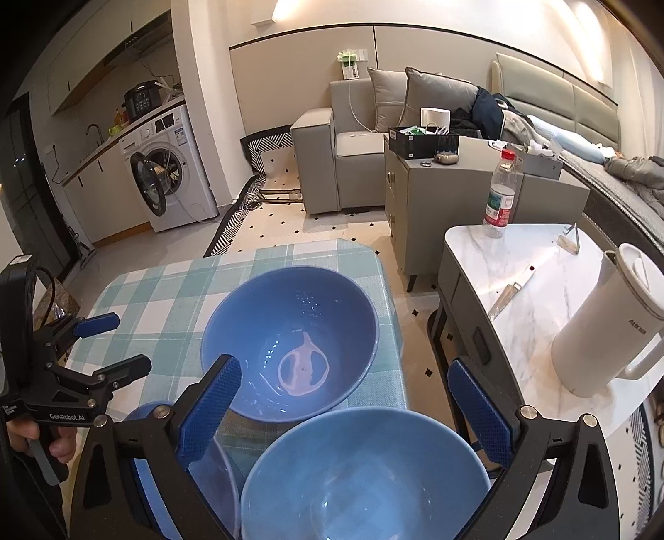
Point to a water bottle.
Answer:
(500,195)

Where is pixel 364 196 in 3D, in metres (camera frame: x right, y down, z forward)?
(0.108, -0.476, 1.274)

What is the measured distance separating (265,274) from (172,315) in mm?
235

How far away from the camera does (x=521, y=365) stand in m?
0.329

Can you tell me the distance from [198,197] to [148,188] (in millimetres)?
407

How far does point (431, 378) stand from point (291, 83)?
195.0 centimetres

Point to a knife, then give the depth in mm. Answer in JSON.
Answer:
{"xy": [510, 290], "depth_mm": 433}

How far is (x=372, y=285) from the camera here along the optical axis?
1.196ft

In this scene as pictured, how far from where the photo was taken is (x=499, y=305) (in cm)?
41.6

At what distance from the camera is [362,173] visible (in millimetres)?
1163

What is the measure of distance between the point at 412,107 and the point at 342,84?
22.02 inches

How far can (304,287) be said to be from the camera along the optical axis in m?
0.279

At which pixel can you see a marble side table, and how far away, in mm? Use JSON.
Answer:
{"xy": [535, 282], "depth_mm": 446}

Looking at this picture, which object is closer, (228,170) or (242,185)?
(228,170)

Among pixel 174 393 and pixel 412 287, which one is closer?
pixel 174 393

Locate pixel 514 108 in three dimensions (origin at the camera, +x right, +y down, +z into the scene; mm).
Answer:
(1190, -1250, 1134)

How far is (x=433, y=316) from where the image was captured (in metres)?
0.825

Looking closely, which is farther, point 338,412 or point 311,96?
point 311,96

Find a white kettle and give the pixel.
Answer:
(610, 324)

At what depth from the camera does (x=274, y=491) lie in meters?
0.137

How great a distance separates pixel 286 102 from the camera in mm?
1461
